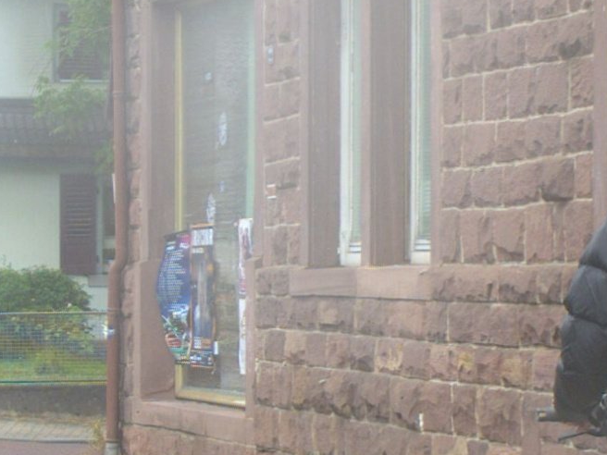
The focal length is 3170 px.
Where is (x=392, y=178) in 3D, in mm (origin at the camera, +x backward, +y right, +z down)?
(-14707, 411, -223)

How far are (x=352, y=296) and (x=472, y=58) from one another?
2139 mm

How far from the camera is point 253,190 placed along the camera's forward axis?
1834 centimetres

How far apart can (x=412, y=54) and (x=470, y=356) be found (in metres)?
1.85

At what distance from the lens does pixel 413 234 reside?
48.3 feet

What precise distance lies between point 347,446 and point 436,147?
5.31ft

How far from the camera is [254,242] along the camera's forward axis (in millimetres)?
18183

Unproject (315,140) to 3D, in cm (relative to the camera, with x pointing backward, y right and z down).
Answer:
(-1595, 6, -43)

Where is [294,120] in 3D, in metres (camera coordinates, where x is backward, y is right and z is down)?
(-16.50, -0.05, -0.55)

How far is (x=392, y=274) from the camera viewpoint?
14613mm

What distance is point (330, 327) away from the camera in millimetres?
15537

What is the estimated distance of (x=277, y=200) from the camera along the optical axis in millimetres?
17213

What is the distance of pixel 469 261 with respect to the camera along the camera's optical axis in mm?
13513

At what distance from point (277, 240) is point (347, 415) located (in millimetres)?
2360

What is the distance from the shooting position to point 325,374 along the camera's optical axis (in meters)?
15.7

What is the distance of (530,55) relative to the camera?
12769 mm
